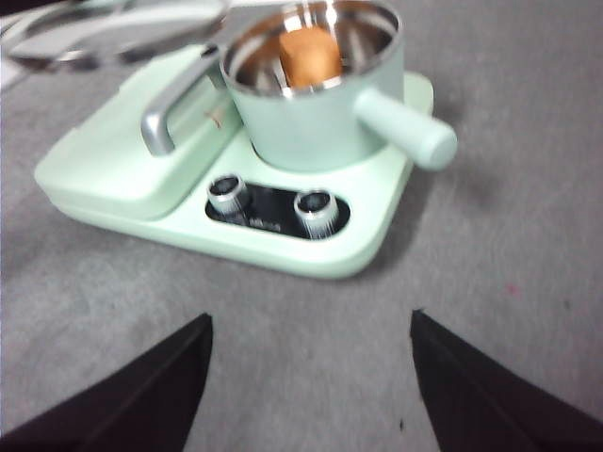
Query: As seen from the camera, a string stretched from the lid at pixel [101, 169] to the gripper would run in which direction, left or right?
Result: Right
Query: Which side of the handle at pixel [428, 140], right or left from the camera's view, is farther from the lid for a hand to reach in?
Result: Right
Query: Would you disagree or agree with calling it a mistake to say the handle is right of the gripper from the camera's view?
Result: Disagree
